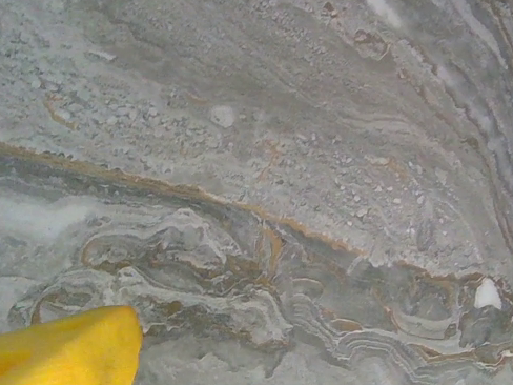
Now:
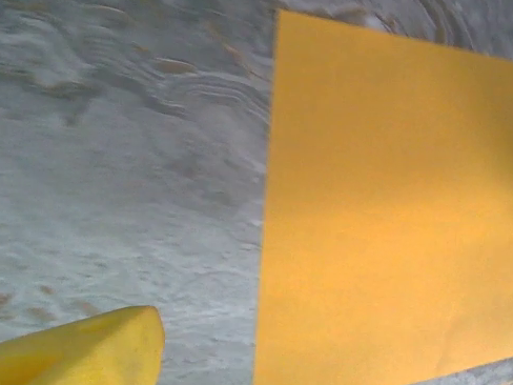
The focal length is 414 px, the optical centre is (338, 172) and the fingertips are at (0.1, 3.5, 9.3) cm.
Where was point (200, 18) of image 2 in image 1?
[369, 285]
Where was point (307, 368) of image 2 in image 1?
out of view
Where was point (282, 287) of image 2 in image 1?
out of view
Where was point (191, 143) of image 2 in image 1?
out of view
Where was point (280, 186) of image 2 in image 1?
out of view
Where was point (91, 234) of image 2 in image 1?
out of view
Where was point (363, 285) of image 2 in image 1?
out of view
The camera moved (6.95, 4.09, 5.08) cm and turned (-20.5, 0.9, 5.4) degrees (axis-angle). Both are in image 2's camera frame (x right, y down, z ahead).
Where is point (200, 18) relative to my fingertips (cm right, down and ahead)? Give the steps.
Same point in image 1: (369, 285)
Lens distortion: small
Without the rotation = (369, 285) rotated by (20.5, -0.9, -5.4) degrees = (365, 131)
Disparity in x = 365 - 200 = 165 px
Pixels from centre = 365 - 338 = 27 px
Depth = (focal length * move right - pixels from centre * move ahead) / disparity = (414 * 6.95 - 27 * 5.08) / 165 = (2877.3 - 137.16) / 165 = 2740.14 / 165 = 16.6 cm
Right of the camera = (x - centre x) * depth / focal length = (200 - 338) * 16.6 / 414 = -5.5 cm
Down from the camera = (y - centre y) * depth / focal length = (18 - 172) * 16.6 / 414 = -6.2 cm
Offset = (right, down, depth) - fingertips = (-5.5, -6.2, 16.6) - (0.1, 3.5, 9.3) = (-5.6, -9.7, 7.3) cm
Is that point where the fingertips would close? no
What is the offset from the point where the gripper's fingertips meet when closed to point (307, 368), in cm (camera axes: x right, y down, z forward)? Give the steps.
Same point in image 1: out of view, so can't triangulate
Estimated depth ~ 21.1 cm
Right of the camera = (x - centre x) * depth / focal length = (307 - 338) * 21.1 / 414 = -1.6 cm
Down from the camera = (y - centre y) * depth / focal length = (368 - 172) * 21.1 / 414 = 10.0 cm
Offset = (right, down, depth) - fingertips = (-1.6, 10.0, 21.1) - (0.1, 3.5, 9.3) = (-1.7, 6.5, 11.8) cm
Is that point where the fingertips would close? no
